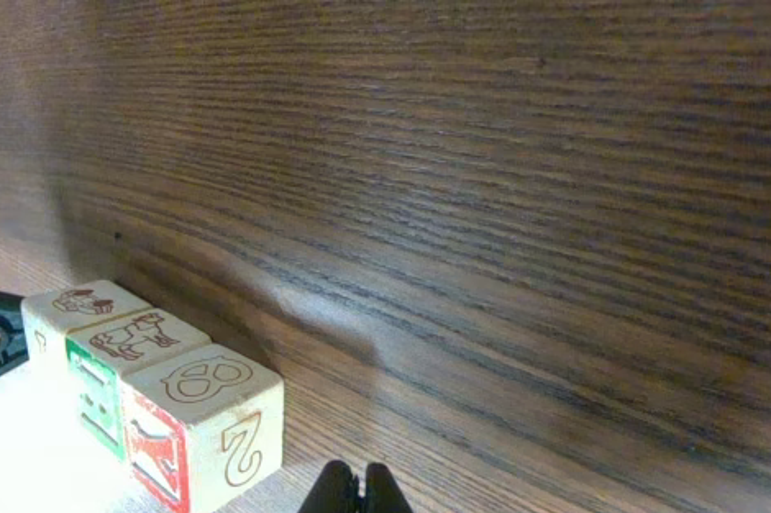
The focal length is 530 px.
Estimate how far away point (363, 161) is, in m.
0.110
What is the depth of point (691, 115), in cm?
7.3
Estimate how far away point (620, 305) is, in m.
0.084
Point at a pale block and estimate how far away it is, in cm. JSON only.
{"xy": [204, 399], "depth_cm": 13.1}
